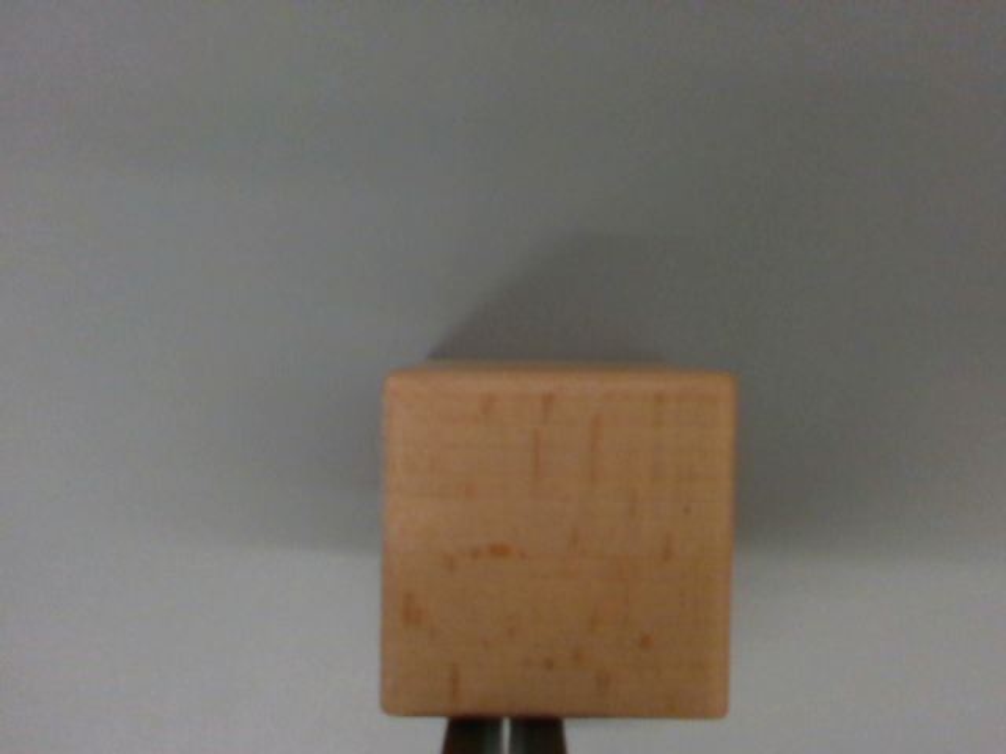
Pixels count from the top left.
[request] Width across the light wooden cube, please. Report lengths in centimetres. Tell me briefly.
[reply] Maybe 4.1 cm.
[request] How far into the scene is the light wooden cube, counting from the camera? Report lengths in centimetres. Tell me briefly.
[reply] About 11.3 cm.
